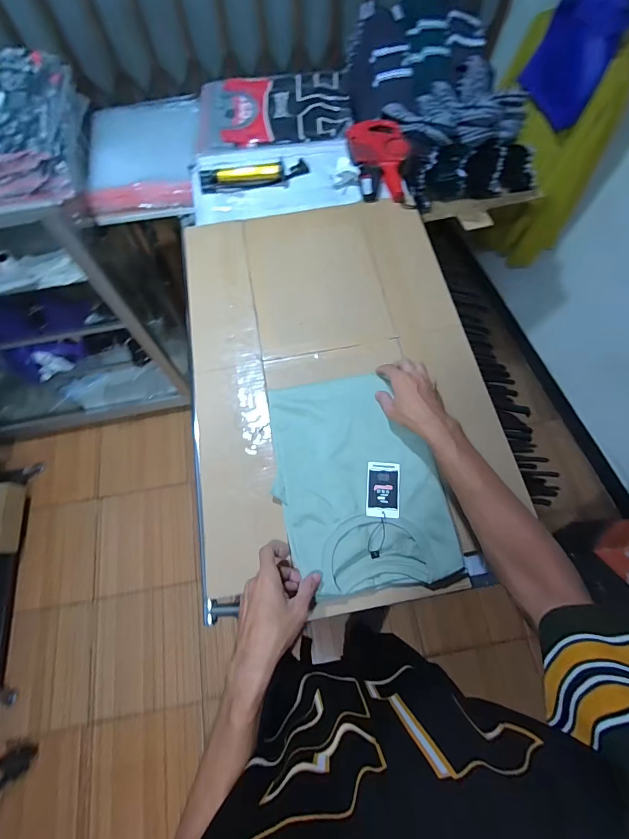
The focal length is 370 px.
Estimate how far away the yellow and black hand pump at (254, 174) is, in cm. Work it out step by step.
Edges: (199, 182), (309, 170)
Physical size ≈ 25.0 cm
Size in pixels = √((309 - 199)² + (182 - 170)²) = 111 px
Distance from the camera = focal length × physical size / size in pixels = 370 × 25.0 / 111 = 83.3 cm
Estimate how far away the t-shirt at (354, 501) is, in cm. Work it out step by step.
Edges: (327, 381), (390, 588)
Physical size ≈ 34.5 cm
Size in pixels = √((390 - 327)² + (588 - 381)²) = 216 px
Distance from the camera = focal length × physical size / size in pixels = 370 × 34.5 / 216 = 59.1 cm
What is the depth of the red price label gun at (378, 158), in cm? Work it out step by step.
Edges: (374, 119), (374, 200)
Physical size ≈ 18.1 cm
Size in pixels = 200 - 119 = 81 px
Distance from the camera = focal length × physical size / size in pixels = 370 × 18.1 / 81 = 82.7 cm
